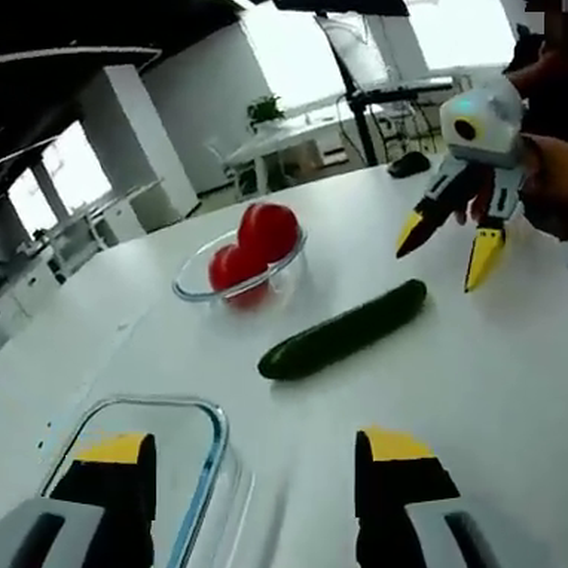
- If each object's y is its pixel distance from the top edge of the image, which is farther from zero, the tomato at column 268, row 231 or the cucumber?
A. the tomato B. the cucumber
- B. the cucumber
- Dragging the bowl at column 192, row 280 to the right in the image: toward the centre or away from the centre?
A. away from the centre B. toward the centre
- B. toward the centre
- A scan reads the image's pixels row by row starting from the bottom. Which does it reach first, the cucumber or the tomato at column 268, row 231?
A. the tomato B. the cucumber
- B. the cucumber
